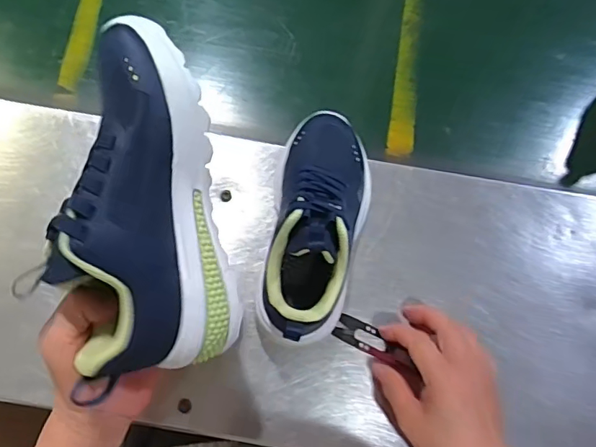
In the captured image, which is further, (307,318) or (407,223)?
(407,223)

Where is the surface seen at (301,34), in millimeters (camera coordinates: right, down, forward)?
(0, -205, 540)

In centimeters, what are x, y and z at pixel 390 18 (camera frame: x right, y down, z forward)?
(9.8, -22.5, 55.5)

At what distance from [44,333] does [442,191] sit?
358mm

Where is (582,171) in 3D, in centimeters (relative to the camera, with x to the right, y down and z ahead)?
(28.6, -5.3, 53.1)

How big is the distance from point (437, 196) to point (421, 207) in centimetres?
1.8

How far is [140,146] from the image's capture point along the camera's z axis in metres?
0.263

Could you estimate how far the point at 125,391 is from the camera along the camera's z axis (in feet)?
0.984

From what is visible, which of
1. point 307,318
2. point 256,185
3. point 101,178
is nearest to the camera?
point 101,178

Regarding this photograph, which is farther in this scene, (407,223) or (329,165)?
(407,223)

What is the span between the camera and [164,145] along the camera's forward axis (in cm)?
27.0

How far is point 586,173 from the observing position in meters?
0.532

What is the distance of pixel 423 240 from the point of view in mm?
482

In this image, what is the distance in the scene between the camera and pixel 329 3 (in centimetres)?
55.6

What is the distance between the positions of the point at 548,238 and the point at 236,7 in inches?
15.49

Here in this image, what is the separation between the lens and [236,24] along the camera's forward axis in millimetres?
526

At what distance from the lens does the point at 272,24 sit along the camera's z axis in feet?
1.762

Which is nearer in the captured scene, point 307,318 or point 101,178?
point 101,178

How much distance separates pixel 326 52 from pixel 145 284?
0.370m

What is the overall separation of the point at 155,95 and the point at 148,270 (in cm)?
9.5

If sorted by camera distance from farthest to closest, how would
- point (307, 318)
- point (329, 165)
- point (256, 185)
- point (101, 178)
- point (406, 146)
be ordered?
point (406, 146) → point (256, 185) → point (329, 165) → point (307, 318) → point (101, 178)

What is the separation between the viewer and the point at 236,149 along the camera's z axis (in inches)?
18.18

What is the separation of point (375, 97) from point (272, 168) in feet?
0.480
